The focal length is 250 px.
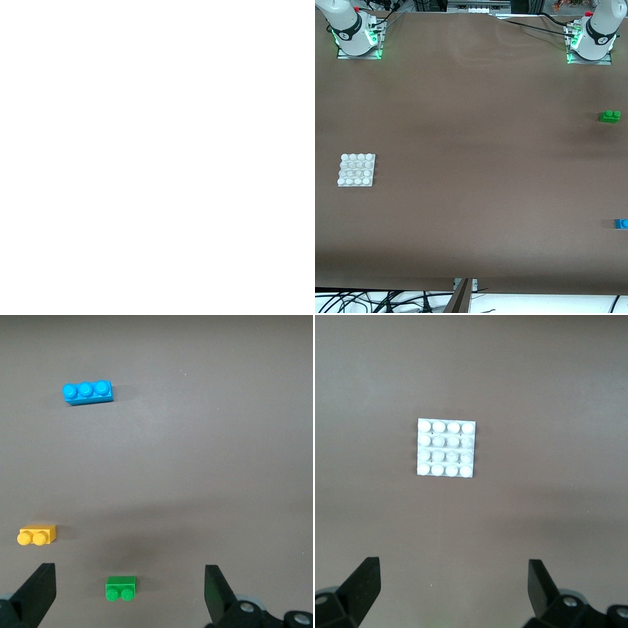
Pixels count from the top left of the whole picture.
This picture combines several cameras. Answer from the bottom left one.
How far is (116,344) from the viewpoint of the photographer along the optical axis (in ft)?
1.750

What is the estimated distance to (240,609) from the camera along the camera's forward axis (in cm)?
10.6

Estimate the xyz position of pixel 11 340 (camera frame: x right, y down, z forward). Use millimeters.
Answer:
(-305, -275, 519)

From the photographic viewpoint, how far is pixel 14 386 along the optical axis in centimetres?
52.5

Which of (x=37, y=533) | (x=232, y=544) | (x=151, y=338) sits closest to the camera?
(x=37, y=533)

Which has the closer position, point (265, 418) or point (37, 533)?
point (37, 533)

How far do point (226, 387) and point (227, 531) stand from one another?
0.318 metres

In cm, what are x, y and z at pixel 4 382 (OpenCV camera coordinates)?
(-32.2, -18.9, 52.3)

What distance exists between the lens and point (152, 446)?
1.812 feet

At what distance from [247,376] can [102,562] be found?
52.3cm

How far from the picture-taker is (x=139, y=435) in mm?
549

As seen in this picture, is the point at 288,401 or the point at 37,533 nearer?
the point at 37,533

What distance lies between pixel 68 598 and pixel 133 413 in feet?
1.447

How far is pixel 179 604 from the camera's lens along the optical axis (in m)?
0.580

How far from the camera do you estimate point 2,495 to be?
53.8 cm

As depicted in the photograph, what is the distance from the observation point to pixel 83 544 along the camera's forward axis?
0.556m

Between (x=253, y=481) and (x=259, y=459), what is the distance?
48 mm
